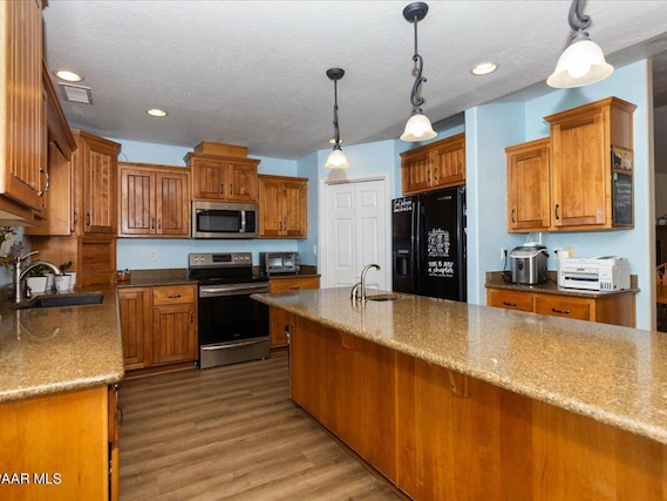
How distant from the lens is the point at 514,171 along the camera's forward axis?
3.45m

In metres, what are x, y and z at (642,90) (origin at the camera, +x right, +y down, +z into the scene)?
(2.30, -1.18, 2.85)

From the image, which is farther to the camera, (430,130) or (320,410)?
(320,410)

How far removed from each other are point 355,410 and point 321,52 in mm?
2144

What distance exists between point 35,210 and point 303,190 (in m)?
3.49

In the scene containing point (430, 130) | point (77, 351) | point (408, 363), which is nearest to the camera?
point (77, 351)

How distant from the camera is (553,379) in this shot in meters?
0.98

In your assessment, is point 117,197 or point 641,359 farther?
point 117,197

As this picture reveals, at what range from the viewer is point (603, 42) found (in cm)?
235

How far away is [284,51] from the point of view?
226cm

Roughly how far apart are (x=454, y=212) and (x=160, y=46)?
2689 mm

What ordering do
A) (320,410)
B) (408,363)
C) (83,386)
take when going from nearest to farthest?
(83,386), (408,363), (320,410)

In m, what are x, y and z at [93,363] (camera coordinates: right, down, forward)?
(-0.77, 0.36, 1.16)

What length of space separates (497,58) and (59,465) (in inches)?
118

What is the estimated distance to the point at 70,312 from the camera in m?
2.06

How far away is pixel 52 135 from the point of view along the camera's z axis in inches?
98.2

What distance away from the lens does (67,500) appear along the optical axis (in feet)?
3.46

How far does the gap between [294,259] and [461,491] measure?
3.53 m

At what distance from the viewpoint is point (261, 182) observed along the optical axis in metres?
4.59

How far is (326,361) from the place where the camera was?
2416mm

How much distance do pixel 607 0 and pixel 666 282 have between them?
3309 mm

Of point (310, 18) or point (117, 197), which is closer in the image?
point (310, 18)

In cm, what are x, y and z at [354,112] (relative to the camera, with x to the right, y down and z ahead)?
(19, -125, 337)
